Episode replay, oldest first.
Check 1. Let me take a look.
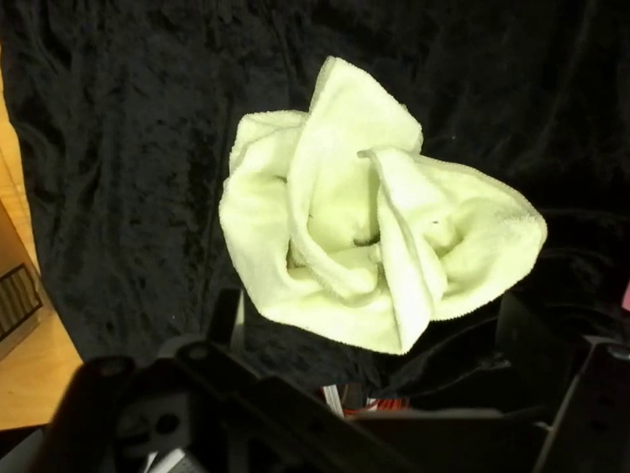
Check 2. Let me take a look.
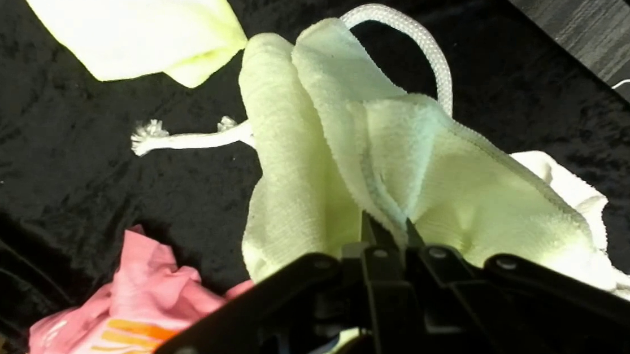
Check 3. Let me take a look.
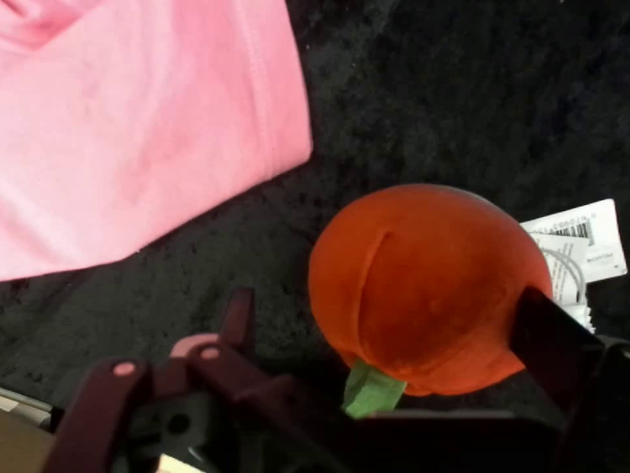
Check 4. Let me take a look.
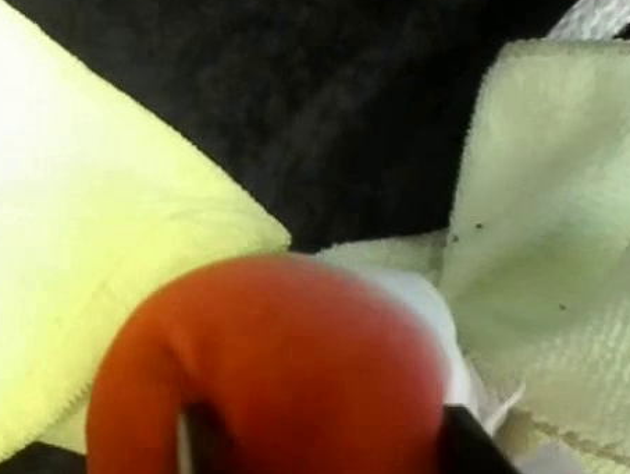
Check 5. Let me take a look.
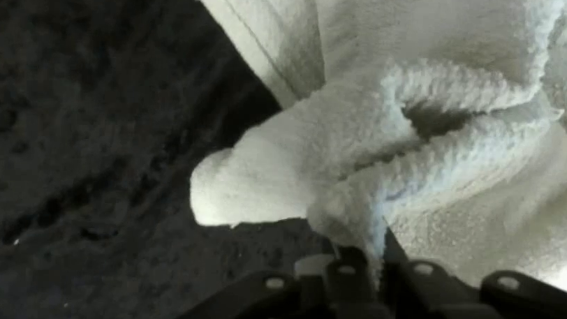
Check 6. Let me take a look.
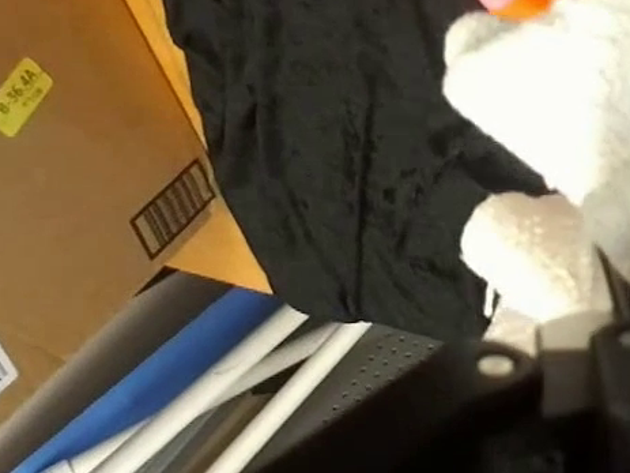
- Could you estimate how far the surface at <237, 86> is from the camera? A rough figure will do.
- Approx. 72 cm.
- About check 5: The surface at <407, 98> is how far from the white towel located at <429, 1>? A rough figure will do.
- Approx. 4 cm.
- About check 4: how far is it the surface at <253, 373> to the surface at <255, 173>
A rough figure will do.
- Approx. 13 cm.
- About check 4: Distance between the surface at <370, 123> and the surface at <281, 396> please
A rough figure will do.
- Approx. 15 cm.
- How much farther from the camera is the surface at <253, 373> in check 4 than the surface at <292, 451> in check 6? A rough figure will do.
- 5 cm.
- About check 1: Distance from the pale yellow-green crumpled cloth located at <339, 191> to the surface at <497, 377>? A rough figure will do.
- Approx. 20 cm.
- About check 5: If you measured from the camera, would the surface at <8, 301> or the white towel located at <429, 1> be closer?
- The white towel located at <429, 1>.
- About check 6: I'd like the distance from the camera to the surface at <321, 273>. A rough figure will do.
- Approx. 82 cm.
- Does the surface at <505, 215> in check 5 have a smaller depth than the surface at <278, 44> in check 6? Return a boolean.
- True
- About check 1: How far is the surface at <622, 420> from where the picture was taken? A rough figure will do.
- Approx. 9 cm.
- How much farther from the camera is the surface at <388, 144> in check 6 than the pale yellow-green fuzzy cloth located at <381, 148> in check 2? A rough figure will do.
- 50 cm.
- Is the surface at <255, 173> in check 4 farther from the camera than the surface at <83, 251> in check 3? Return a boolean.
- True
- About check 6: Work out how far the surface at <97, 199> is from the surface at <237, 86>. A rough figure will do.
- Approx. 12 cm.
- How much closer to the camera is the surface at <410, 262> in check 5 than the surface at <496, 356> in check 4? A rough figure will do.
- 8 cm.
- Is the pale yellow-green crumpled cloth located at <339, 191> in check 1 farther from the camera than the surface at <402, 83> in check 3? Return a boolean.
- True
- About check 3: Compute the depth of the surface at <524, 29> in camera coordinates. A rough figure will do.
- Approx. 18 cm.
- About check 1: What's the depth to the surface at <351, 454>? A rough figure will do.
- Approx. 7 cm.
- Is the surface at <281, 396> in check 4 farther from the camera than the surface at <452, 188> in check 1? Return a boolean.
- False
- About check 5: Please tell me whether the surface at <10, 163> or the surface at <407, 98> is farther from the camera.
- The surface at <10, 163>.
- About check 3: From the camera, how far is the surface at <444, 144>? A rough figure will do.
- Approx. 20 cm.
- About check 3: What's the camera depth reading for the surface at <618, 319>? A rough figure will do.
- Approx. 21 cm.
